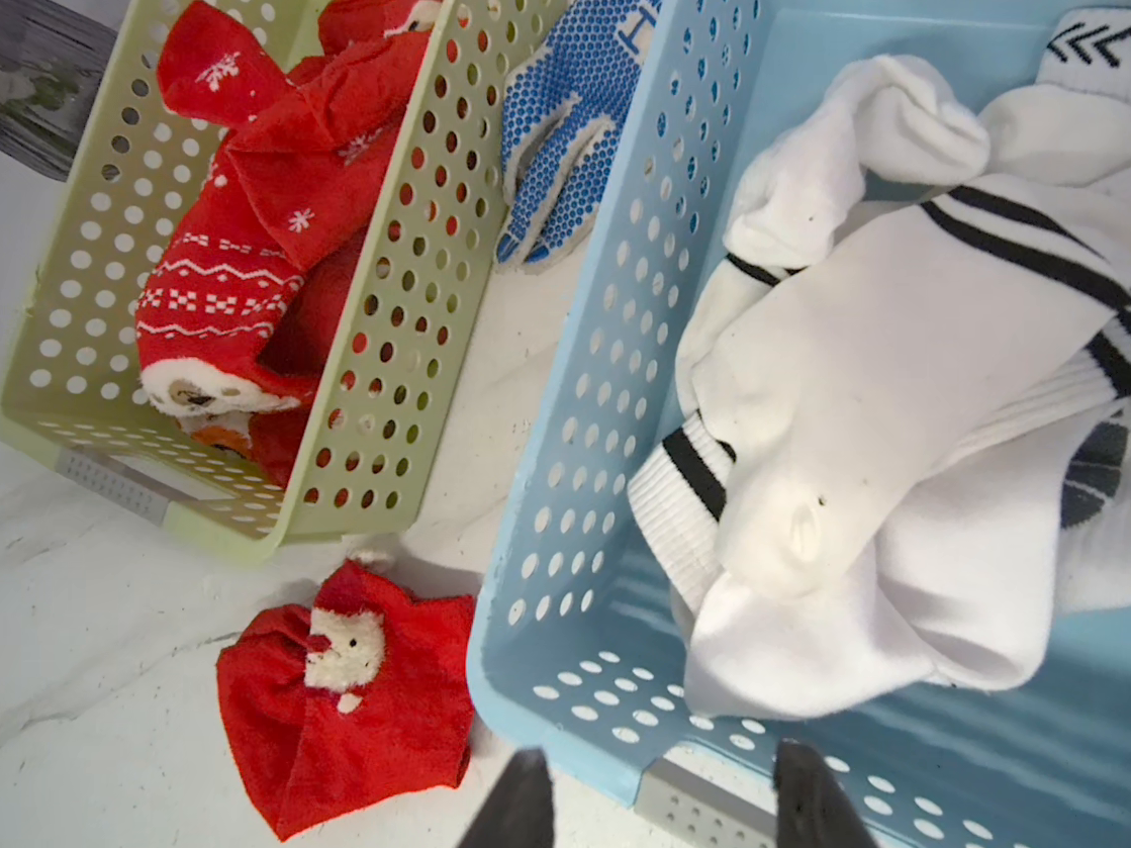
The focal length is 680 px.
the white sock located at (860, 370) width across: 0.069 m
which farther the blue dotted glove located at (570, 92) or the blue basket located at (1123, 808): the blue dotted glove
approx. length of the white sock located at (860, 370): 0.154 m
